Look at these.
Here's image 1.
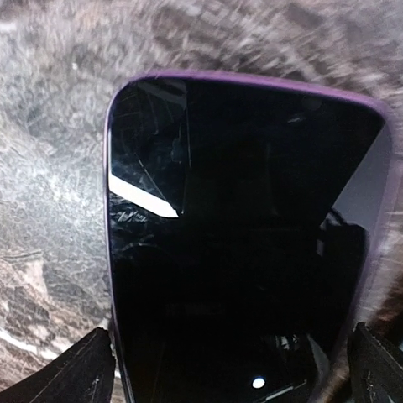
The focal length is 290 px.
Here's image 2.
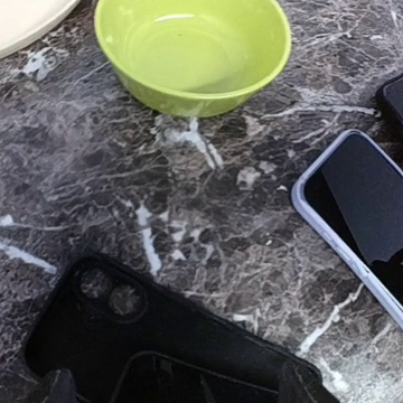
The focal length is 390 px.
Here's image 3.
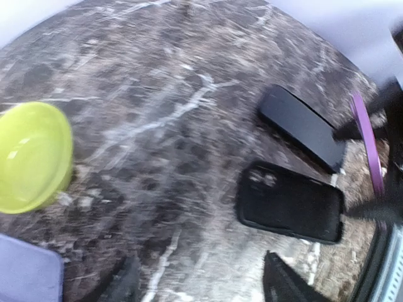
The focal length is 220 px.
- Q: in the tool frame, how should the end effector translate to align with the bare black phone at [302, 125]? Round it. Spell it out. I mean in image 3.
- Right fourteen centimetres, then up one centimetre
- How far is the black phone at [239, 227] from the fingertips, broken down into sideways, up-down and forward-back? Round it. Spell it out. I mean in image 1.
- Right zero centimetres, then up five centimetres, then forward one centimetre
